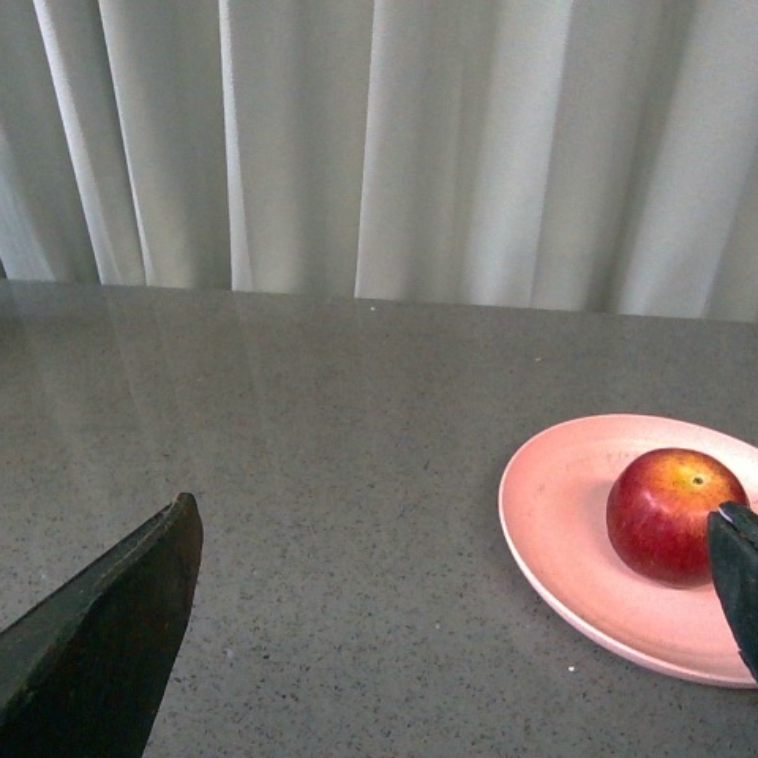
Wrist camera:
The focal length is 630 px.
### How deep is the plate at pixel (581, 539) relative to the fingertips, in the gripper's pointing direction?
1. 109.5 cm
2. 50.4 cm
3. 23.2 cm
3. 23.2 cm

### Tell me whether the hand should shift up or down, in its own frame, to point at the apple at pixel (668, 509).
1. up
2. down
2. down

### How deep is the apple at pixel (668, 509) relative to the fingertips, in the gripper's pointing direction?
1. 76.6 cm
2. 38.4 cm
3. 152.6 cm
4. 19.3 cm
4. 19.3 cm

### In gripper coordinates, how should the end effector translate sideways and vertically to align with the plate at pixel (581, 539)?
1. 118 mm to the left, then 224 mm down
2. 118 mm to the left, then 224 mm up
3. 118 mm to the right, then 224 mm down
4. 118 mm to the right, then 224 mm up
3. 118 mm to the right, then 224 mm down

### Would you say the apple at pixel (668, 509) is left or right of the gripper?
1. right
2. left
1. right

